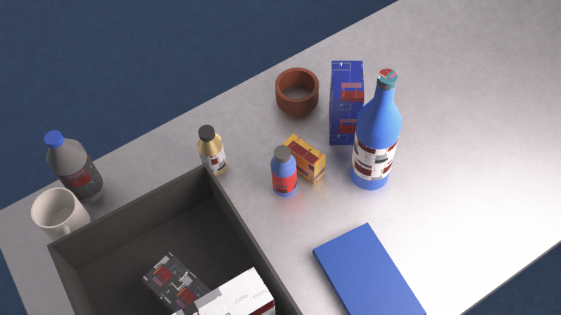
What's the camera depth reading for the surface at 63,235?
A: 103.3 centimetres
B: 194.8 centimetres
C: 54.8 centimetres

A

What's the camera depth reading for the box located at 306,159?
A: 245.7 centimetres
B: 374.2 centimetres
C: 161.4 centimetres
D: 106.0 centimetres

D

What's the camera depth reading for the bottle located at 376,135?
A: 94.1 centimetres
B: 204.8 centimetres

A

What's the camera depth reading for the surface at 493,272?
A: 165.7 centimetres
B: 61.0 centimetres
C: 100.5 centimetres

C

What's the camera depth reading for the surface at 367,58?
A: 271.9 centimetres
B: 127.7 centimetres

B

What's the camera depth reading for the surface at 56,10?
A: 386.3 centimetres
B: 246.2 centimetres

B

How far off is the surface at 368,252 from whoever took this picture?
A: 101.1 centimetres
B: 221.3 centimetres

A

